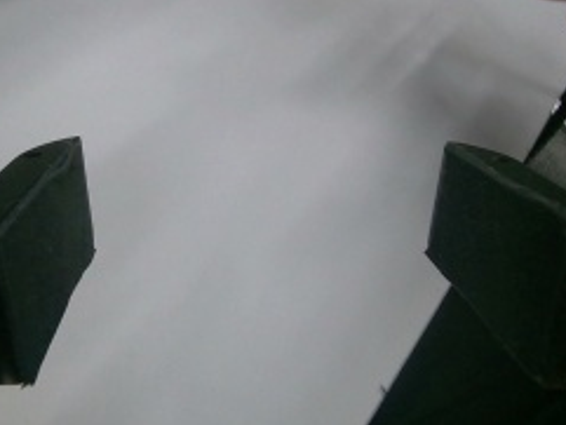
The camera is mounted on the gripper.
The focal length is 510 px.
[request] Which one is closer up, the spot at pixel x=273, y=346 or the spot at pixel x=536, y=257?
[reply] spot at pixel x=536, y=257
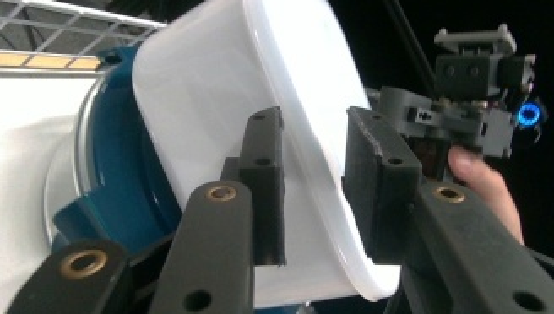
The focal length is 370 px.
[request] Which one is closer up, the spot at pixel x=379, y=34 or the spot at pixel x=86, y=100?
[reply] spot at pixel x=86, y=100
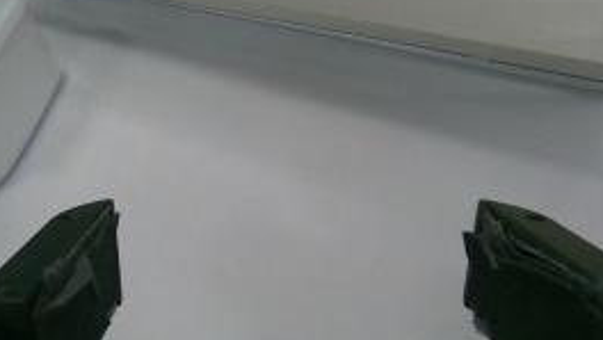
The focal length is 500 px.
[request] Which one is closer up, the spot at pixel x=451, y=286 or the spot at pixel x=158, y=172?
[reply] spot at pixel x=451, y=286
